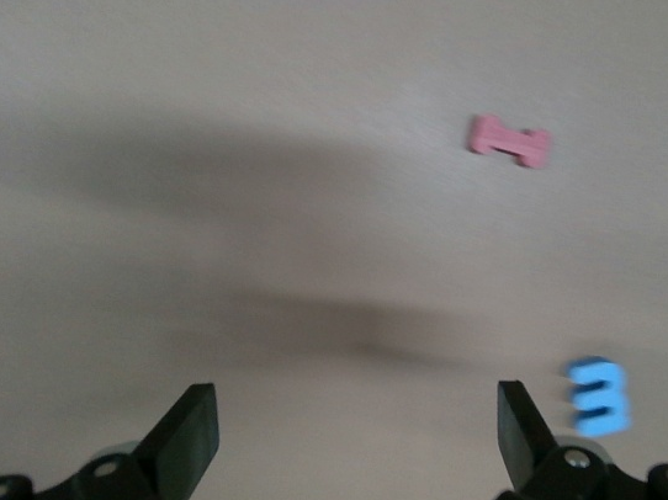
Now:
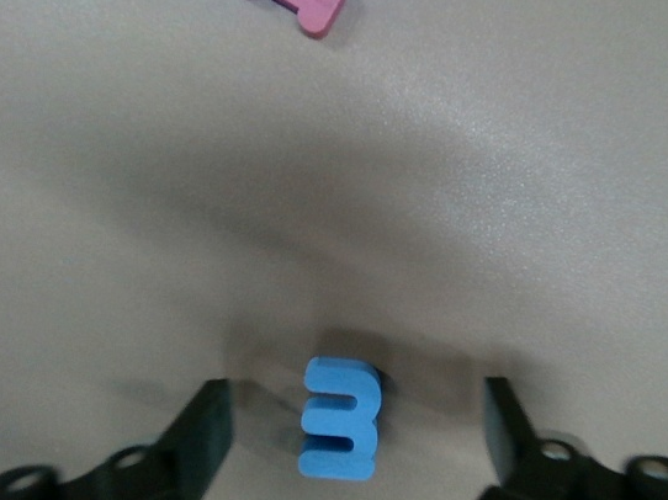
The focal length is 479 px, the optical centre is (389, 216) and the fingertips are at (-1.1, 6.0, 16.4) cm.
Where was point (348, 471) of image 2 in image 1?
[615, 426]
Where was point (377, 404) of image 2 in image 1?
[625, 382]
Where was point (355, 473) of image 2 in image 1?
[619, 427]
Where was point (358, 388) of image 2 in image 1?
[609, 375]
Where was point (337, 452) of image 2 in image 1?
[602, 417]
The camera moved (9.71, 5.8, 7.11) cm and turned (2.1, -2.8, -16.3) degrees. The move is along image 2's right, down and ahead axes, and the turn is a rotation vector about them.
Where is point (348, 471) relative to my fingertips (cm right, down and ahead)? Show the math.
Same point in image 1: (615, 426)
Lens distortion: small
Corrected for the turn = (615, 426) rotated by (-2.1, 2.8, 16.3) degrees = (575, 513)
Shift in x = 575 - 348 = 227 px
Pixels from centre = 575 - 389 = 186 px
Depth = (focal length × move right - pixels from centre × move ahead) / shift = (479 × 9.71 - 186 × 7.11) / 227 = (4651.09 - 1322.46) / 227 = 3328.63 / 227 = 14.7 cm
Right of the camera = (x - centre x) × depth / focal length = (348 - 389) × 14.7 / 479 = -1.3 cm
Down from the camera = (y - centre y) × depth / focal length = (471 - 216) × 14.7 / 479 = 7.8 cm
From the fingertips = (right, down, depth) - fingertips = (-1.3, 7.8, 14.7) - (-1.1, 6.0, 16.4) = (-0.2, 1.8, -1.7) cm
Between the fingers? maybe
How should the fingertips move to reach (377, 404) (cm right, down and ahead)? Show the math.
Same point in image 1: (625, 382)
Lens distortion: small
Corrected for the turn = (625, 382) rotated by (-2.1, 2.8, 16.3) degrees = (597, 472)
Shift in x = 597 - 377 = 220 px
Pixels from centre = 597 - 389 = 208 px
Depth = (focal length × move right - pixels from centre × move ahead) / shift = (479 × 9.71 - 208 × 7.11) / 220 = (4651.09 - 1478.88) / 220 = 3172.21 / 220 = 14.4 cm
Right of the camera = (x - centre x) × depth / focal length = (377 - 389) × 14.4 / 479 = -0.4 cm
Down from the camera = (y - centre y) × depth / focal length = (404 - 216) × 14.4 / 479 = 5.7 cm
From the fingertips = (right, down, depth) - fingertips = (-0.4, 5.7, 14.4) - (-1.1, 6.0, 16.4) = (0.7, -0.3, -2.0) cm
Between the fingers? yes
